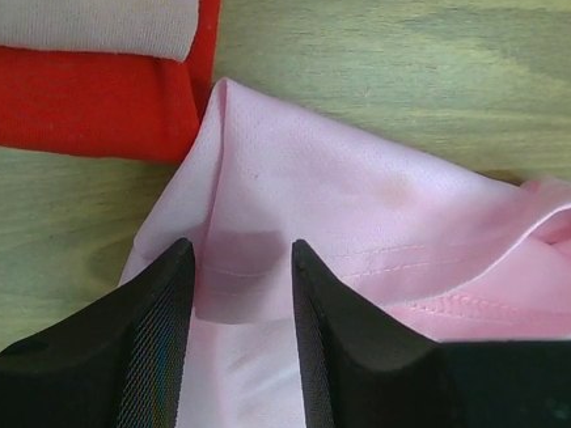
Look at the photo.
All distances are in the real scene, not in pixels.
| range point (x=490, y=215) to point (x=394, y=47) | 6.6 cm |
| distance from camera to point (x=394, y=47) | 16.8 cm |
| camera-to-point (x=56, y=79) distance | 11.9 cm |
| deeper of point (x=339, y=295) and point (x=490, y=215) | point (x=490, y=215) |
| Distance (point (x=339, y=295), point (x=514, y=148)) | 12.2 cm |
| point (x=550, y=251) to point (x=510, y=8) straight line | 8.5 cm |
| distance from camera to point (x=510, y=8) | 17.5 cm |
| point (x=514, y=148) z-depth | 19.1 cm |
